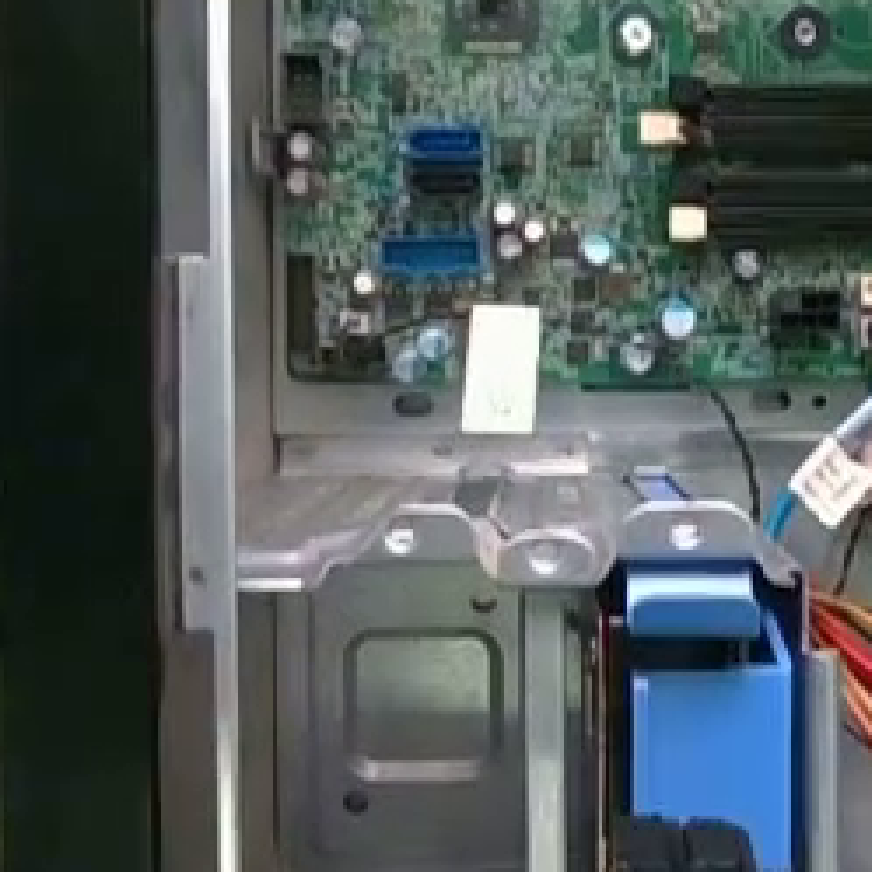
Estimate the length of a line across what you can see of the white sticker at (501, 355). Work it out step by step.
Physical span ~ 2.6 cm
Endpoints: (497, 437), (505, 304)
Span in pixels = sqrt((505 - 497)**2 + (437 - 304)**2) = 133 px
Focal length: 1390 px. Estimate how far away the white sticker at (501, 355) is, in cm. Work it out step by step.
Depth = focal length * physical span / span in pixels = 1390 * 2.6 / 133 = 27.2 cm
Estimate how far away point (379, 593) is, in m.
0.33
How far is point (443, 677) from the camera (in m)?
0.33
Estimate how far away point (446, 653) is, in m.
0.33
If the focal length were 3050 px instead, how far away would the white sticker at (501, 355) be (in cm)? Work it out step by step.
Depth = focal length * physical span / span in pixels = 3050 * 2.6 / 133 = 59.6 cm
